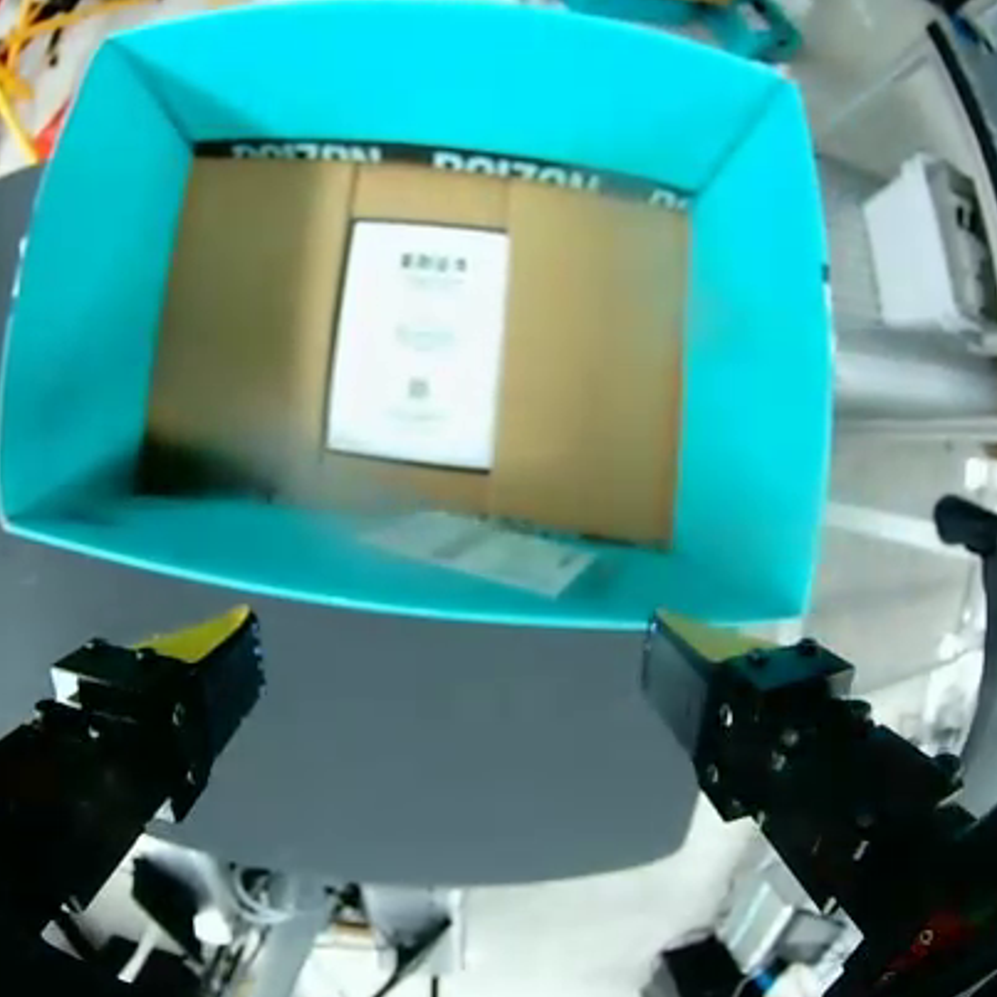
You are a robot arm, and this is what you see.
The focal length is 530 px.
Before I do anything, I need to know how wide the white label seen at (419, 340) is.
roughly 10.9 cm
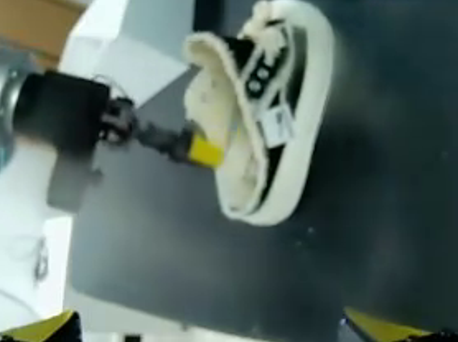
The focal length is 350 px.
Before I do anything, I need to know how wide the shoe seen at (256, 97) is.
roughly 13.8 cm
